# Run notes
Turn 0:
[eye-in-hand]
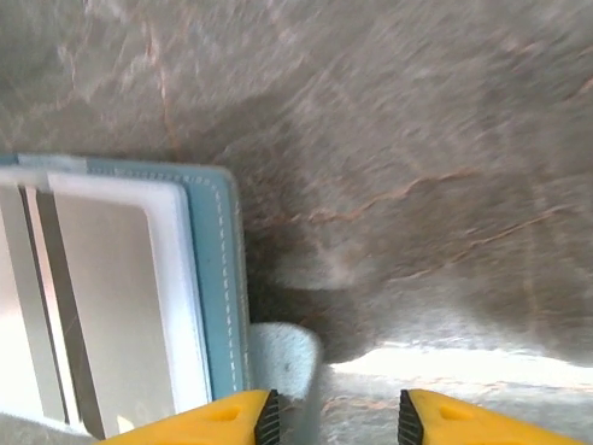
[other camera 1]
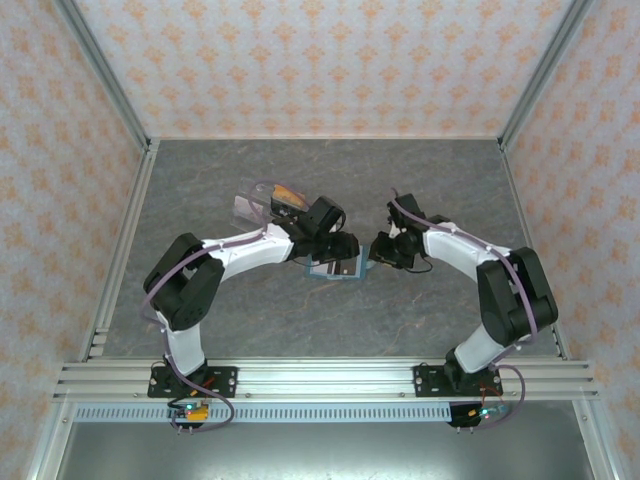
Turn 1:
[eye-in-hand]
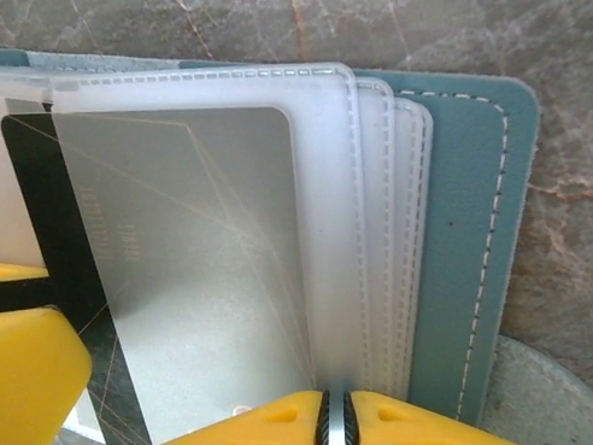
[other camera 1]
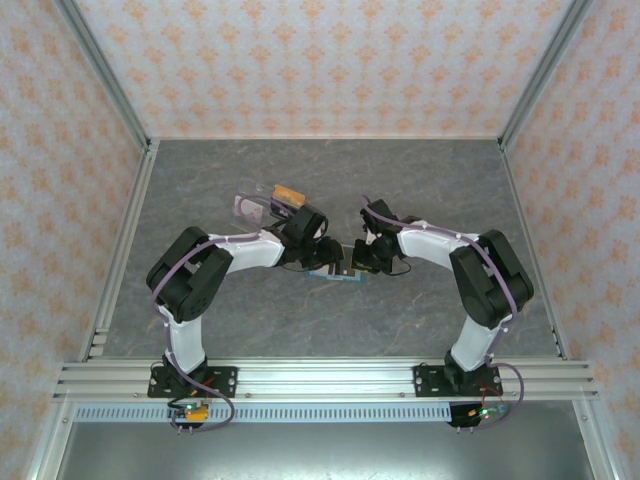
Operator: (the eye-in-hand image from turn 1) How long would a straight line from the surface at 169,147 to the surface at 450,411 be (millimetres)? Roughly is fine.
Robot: 69mm
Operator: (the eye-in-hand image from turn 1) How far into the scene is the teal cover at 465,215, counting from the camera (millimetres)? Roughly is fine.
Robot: 70mm
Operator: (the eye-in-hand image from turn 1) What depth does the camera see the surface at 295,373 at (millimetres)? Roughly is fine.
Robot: 91mm
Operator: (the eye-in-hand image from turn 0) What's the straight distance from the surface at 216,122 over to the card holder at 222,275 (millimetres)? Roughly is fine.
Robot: 42mm
